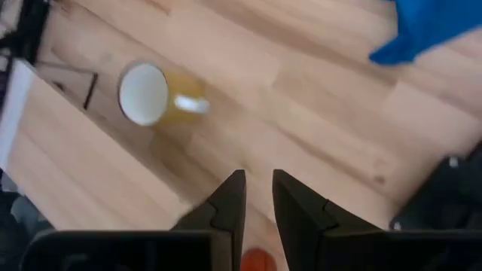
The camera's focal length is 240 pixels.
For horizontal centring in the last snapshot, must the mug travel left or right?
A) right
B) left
A
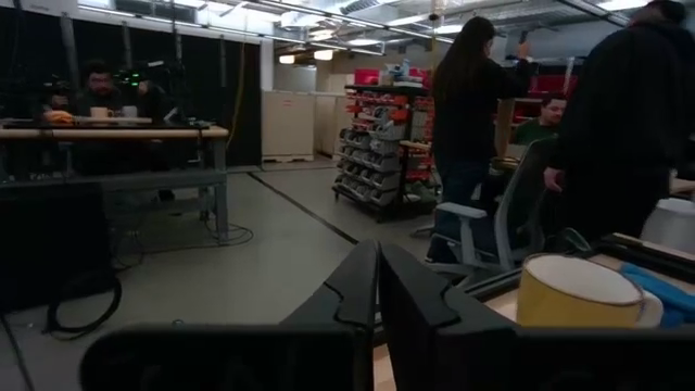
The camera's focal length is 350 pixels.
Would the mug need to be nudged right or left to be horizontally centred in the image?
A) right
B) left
B
